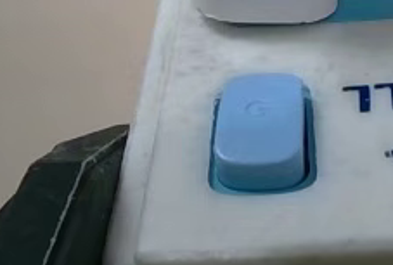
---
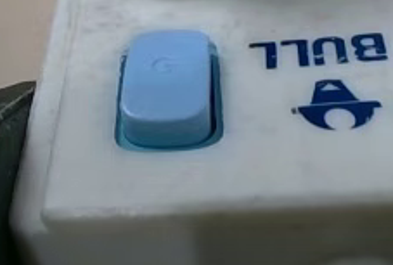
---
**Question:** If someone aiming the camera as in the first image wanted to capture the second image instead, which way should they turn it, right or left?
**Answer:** Right

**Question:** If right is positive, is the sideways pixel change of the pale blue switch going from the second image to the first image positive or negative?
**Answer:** Positive

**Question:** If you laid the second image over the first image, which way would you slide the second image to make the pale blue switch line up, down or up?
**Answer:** Down

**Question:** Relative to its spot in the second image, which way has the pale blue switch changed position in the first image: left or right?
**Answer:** Right

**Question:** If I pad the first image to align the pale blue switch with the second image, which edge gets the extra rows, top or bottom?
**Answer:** Bottom

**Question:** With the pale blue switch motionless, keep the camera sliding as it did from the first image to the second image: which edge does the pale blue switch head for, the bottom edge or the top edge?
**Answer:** The top edge

